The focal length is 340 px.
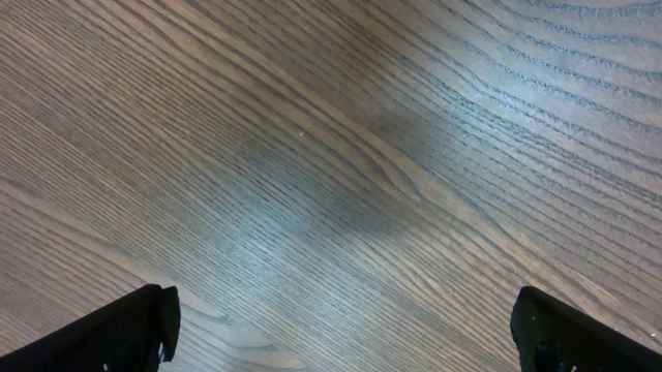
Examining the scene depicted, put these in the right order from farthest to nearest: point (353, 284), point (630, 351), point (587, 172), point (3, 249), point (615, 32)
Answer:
point (3, 249) > point (353, 284) > point (587, 172) > point (615, 32) > point (630, 351)

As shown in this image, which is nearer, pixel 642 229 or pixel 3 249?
pixel 642 229

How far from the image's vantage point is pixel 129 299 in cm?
8.0

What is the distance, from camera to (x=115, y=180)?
0.21m

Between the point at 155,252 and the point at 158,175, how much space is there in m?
0.06

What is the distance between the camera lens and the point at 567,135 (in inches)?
6.60

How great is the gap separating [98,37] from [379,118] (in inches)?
6.38

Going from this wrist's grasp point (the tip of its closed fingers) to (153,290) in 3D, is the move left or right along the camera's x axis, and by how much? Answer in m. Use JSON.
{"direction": "left", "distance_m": 0.045}

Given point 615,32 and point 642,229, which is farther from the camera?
point 642,229

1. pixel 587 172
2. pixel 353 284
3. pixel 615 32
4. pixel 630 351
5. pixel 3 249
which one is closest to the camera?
pixel 630 351

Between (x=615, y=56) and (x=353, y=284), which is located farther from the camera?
(x=353, y=284)

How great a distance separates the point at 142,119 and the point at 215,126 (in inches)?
1.82

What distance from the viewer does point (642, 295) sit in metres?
0.19

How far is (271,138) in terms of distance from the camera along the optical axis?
190mm

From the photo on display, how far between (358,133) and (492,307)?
134 mm

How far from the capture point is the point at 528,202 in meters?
0.18

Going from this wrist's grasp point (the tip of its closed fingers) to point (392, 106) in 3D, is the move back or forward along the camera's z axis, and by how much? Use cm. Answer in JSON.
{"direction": "forward", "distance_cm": 8.0}

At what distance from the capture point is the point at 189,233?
0.22m

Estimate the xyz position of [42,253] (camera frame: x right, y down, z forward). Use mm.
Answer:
(-210, 48, 241)

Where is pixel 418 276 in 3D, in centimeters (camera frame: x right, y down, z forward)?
(5.2, 5.4, 20.4)

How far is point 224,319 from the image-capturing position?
0.24 metres

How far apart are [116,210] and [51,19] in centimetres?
11.5

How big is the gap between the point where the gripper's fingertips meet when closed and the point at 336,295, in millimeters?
126

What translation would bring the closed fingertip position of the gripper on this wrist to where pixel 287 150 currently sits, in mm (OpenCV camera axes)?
(-25, -54, 95)

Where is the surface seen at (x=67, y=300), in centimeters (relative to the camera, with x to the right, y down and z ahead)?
(-20.1, 8.6, 25.2)

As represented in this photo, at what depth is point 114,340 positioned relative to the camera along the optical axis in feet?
0.23

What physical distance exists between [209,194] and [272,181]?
1.66 inches
